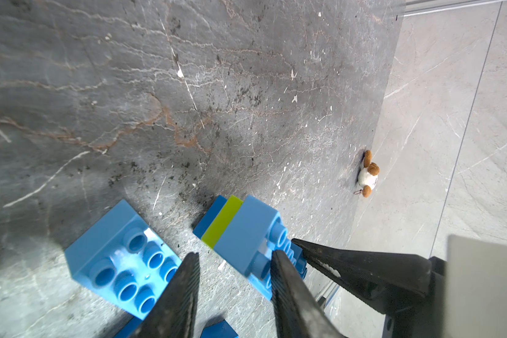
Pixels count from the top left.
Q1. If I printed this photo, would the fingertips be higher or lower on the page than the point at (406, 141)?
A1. Lower.

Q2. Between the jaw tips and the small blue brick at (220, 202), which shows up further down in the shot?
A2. The jaw tips.

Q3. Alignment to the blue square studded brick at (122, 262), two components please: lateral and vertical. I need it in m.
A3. Left 0.052m and up 0.001m.

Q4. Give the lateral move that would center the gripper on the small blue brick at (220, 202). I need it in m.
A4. Left 0.011m.

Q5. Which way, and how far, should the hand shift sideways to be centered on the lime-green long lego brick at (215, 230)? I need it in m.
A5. Left 0.012m.

